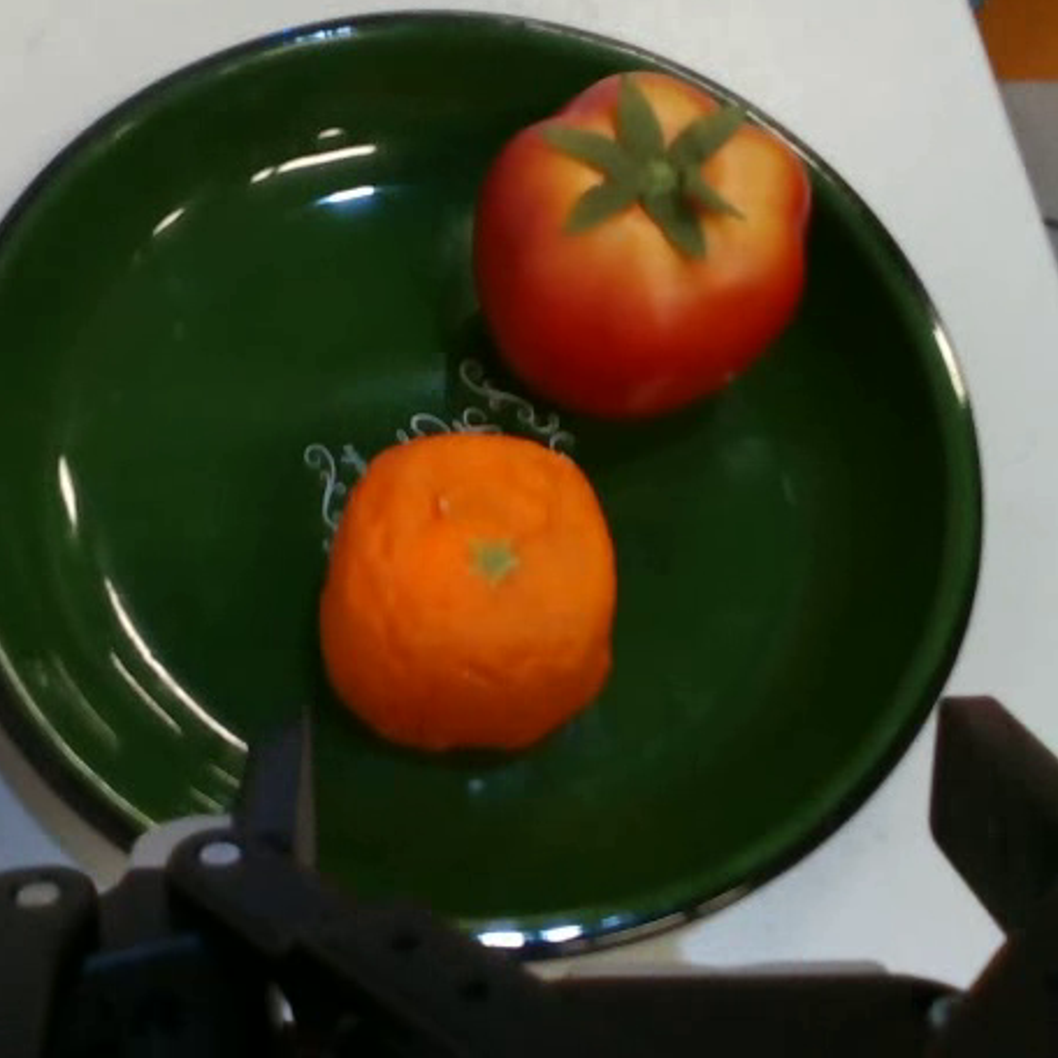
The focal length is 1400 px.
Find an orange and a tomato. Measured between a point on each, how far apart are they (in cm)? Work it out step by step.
Orange: pixel (472, 590), depth ≈ 26.7 cm
Tomato: pixel (641, 240), depth ≈ 28.7 cm
Offset across the image ≈ 7.9 cm
Depth offset = 28.7 − 26.7 = 2.0 cm
Total distance = √(offset across the image² + depth offset²) = √(7.9² + 2.0²) = 8.1 cm
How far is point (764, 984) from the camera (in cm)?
10.8
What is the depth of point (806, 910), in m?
0.291
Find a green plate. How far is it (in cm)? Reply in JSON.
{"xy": [149, 411], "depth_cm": 33.5}
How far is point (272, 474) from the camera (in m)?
0.330
